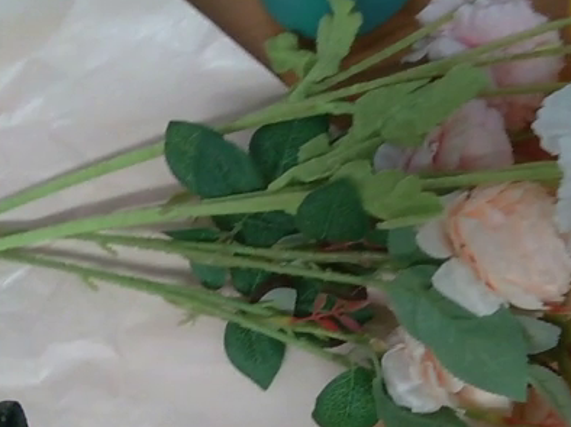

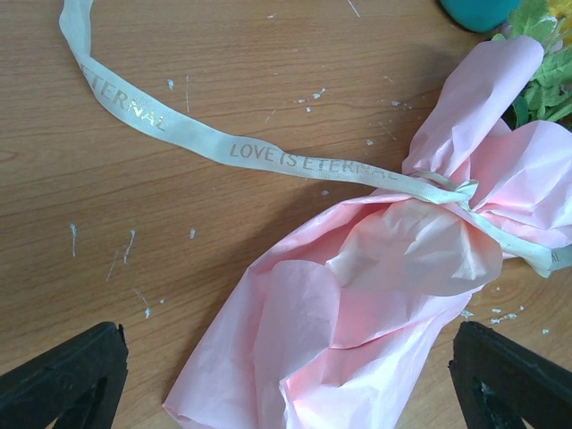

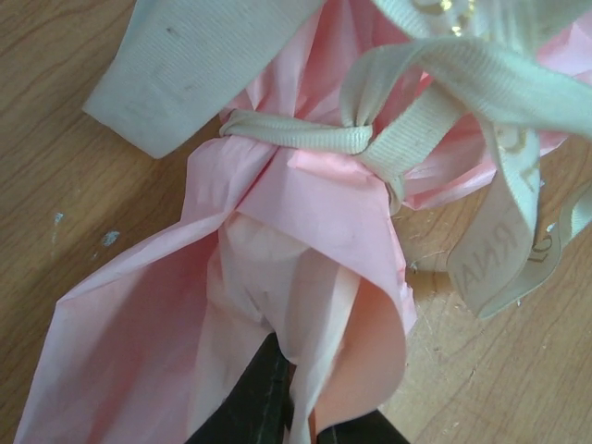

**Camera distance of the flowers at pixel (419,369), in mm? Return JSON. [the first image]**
{"answer_mm": 231}

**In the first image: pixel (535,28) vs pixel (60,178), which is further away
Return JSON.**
{"answer": "pixel (60,178)"}

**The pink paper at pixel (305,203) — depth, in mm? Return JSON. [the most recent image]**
{"answer_mm": 67}

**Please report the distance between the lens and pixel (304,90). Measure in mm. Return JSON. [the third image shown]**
{"answer_mm": 81}

